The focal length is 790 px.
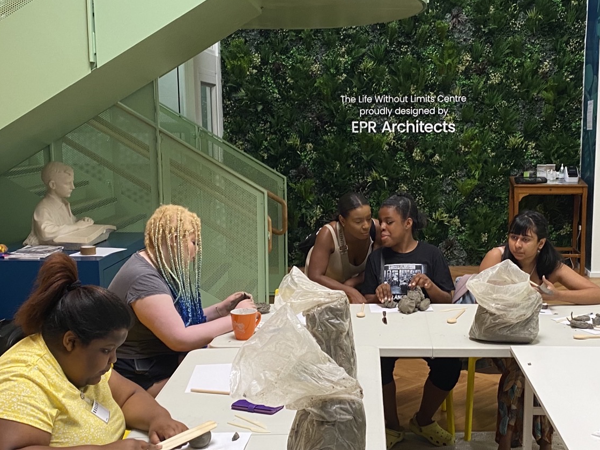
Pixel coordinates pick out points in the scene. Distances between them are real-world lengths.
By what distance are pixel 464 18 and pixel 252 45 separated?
245 cm

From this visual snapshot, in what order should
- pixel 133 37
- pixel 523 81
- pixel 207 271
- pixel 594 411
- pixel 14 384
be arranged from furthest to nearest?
pixel 523 81, pixel 207 271, pixel 133 37, pixel 594 411, pixel 14 384

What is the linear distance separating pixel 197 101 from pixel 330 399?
7.01 meters

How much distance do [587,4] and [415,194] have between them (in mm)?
2891

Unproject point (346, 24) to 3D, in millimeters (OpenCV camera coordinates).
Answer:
(416, -1757, 6994)

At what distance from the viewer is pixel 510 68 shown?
29.5ft

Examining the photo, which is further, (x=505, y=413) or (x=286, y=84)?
(x=286, y=84)

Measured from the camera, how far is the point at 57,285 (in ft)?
6.96

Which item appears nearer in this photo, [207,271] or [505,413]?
[505,413]

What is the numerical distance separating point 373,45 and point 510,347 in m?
6.35

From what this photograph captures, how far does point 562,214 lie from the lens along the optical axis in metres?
8.99

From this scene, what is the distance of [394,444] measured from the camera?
13.8 ft

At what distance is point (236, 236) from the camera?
6.10 meters

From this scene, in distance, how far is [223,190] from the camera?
619 cm

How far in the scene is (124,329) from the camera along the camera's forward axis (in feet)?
6.98

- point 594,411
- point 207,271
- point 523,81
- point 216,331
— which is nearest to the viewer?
point 594,411

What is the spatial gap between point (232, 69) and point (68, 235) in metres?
3.87

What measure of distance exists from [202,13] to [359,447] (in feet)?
12.4

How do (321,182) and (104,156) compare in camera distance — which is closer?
(104,156)

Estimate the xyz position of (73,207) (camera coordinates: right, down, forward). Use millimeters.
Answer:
(-1848, -136, 6698)

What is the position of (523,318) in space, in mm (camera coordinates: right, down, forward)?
(958, 402, 3309)

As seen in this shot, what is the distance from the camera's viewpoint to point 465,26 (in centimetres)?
904

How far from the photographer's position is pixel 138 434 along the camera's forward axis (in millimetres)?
2406
